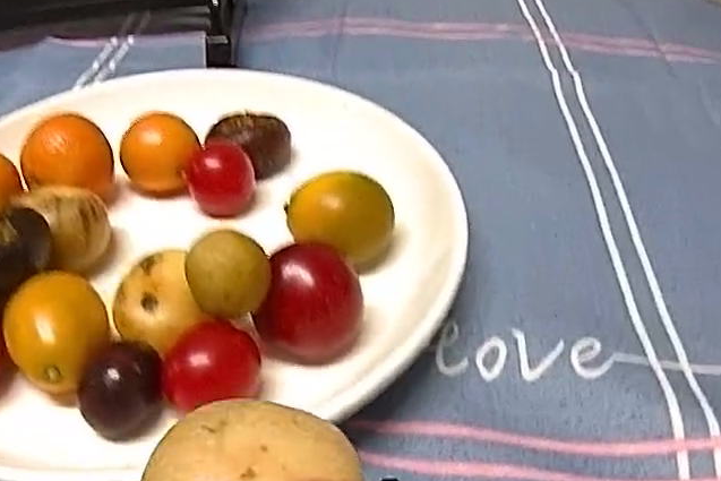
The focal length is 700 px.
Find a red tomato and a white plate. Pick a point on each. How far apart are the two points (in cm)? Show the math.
Red tomato: pixel (308, 314), depth ≈ 22.2 cm
White plate: pixel (31, 441), depth ≈ 22.6 cm
Offset in the image plane ≈ 10.3 cm
Depth offset = 22.6 − 22.2 = 0.4 cm
Total distance = √(offset in the image plane² + depth offset²) = √(10.3² + 0.4²) = 10.3 cm
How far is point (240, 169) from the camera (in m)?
0.295
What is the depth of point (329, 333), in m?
0.225
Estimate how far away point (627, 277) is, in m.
0.256
